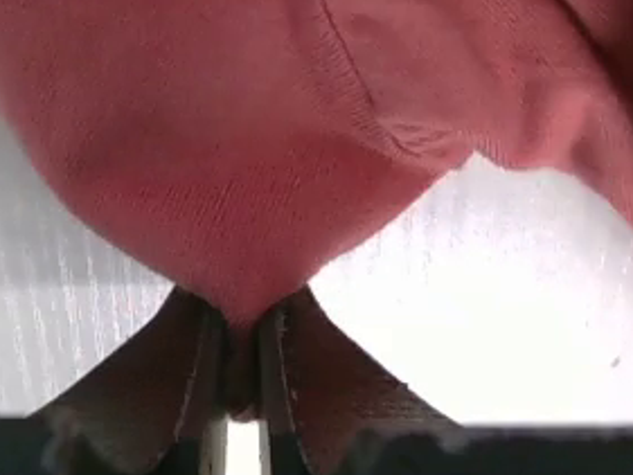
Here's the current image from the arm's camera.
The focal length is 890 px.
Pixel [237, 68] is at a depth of 11.4 cm.
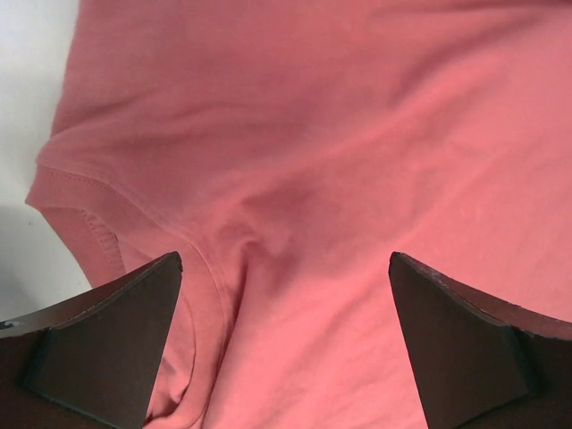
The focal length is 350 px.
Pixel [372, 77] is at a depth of 18.9 cm.
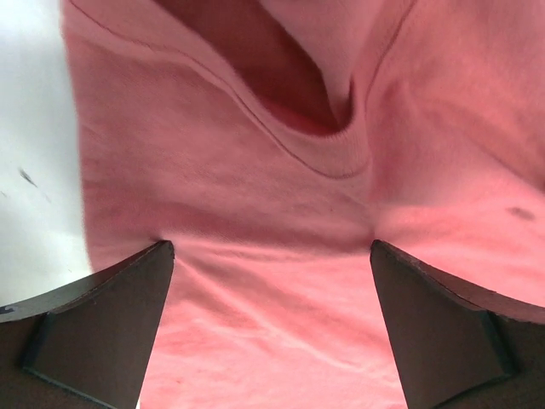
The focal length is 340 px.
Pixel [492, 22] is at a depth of 11.0 cm.
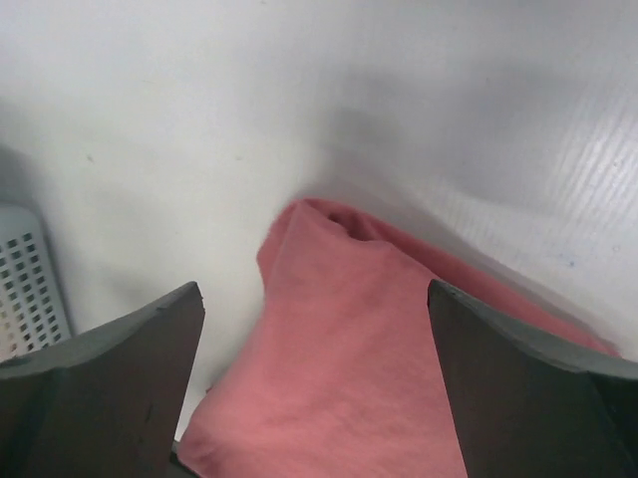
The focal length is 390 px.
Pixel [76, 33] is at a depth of 24.3 cm.
